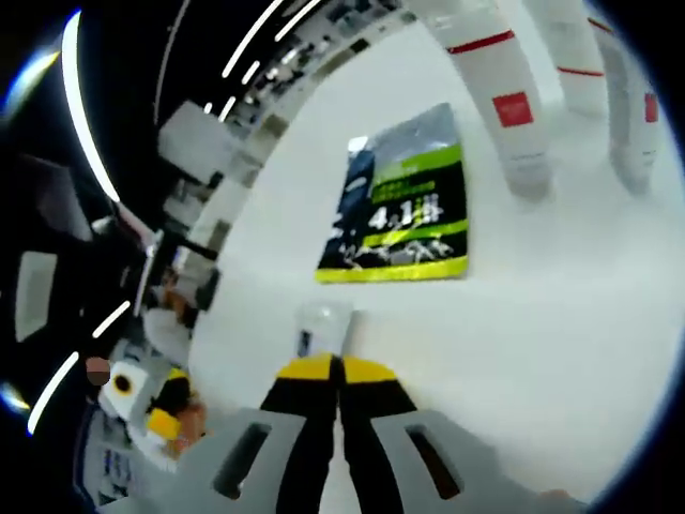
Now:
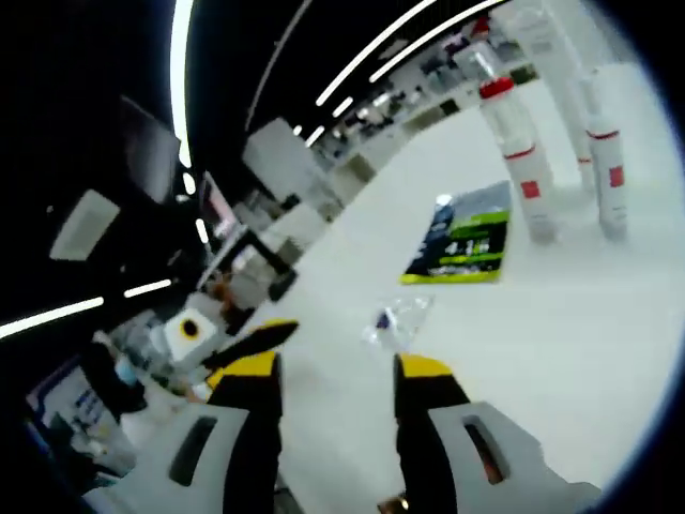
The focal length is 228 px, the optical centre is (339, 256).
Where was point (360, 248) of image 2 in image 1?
[292, 200]
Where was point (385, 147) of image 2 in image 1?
[297, 100]
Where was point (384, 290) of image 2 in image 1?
[324, 230]
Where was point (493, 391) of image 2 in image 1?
[452, 291]
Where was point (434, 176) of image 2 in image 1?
[349, 115]
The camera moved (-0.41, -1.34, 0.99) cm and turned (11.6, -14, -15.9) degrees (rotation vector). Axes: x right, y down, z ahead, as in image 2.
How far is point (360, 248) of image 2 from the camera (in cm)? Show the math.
Match in image 1: (292, 200)
Lens distortion: small
Corrected for the turn = (292, 200) rotated by (-11.6, 14, 15.9) degrees = (359, 245)
Parallax in y = 245 - 248 = -3 px, too small to triangulate
Estimated depth ≈ 47.4 cm
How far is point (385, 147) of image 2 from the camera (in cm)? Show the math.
Match in image 1: (297, 100)
Lens distortion: too large to triangulate
Estimated depth ≈ 262.5 cm
